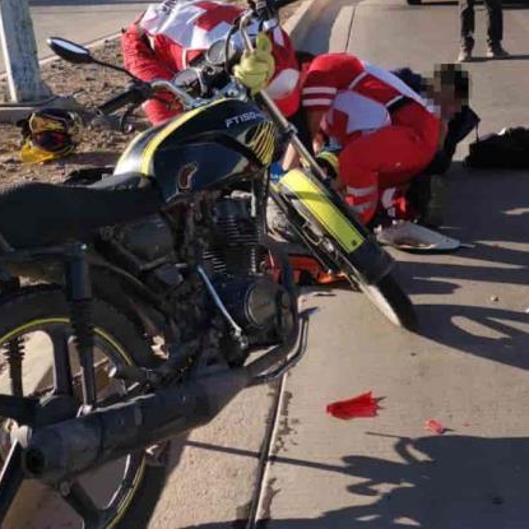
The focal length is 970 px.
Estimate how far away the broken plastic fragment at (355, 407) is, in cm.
357.0
